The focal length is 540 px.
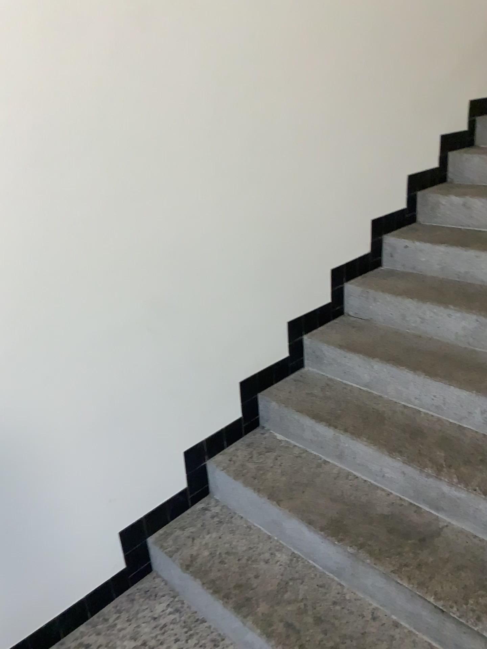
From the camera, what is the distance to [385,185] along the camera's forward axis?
2527 mm

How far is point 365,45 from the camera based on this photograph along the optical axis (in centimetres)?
217

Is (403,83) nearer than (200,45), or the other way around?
(200,45)

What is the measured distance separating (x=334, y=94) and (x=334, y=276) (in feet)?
2.46

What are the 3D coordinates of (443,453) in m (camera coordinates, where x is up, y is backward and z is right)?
(-0.44, -1.73, 0.65)

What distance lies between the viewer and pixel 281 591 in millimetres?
1645

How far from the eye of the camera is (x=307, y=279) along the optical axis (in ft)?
7.41

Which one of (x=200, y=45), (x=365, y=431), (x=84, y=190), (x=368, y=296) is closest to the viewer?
(x=84, y=190)

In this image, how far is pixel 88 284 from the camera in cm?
153

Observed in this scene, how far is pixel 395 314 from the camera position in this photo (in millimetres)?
2281

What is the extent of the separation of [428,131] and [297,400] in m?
1.56

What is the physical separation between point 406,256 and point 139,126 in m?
1.45

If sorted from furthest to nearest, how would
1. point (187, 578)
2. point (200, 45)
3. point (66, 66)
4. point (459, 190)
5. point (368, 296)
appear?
point (459, 190) > point (368, 296) > point (187, 578) > point (200, 45) > point (66, 66)

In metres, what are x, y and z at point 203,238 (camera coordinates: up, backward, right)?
(0.26, -1.80, -0.13)

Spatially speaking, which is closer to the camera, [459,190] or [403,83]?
[403,83]

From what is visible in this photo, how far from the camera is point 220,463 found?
6.70ft

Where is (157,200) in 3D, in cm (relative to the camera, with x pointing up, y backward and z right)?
(36, -163, -26)

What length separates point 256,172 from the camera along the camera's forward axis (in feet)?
6.25

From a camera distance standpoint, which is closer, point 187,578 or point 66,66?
point 66,66

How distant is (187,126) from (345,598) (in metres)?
1.50

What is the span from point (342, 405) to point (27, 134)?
55.4 inches

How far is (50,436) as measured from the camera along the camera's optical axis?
155cm

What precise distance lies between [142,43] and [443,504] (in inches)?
63.8
